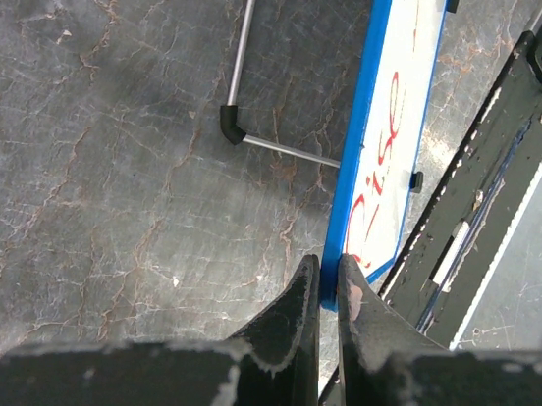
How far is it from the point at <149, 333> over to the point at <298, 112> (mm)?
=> approx. 176 millimeters
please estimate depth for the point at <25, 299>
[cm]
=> approx. 24.6 centimeters
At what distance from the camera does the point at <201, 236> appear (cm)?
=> approx. 28.4 centimeters
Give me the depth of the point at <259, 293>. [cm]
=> approx. 30.8 centimeters
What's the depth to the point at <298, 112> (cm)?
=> approx. 30.2 centimeters
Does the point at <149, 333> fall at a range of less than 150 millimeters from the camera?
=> no
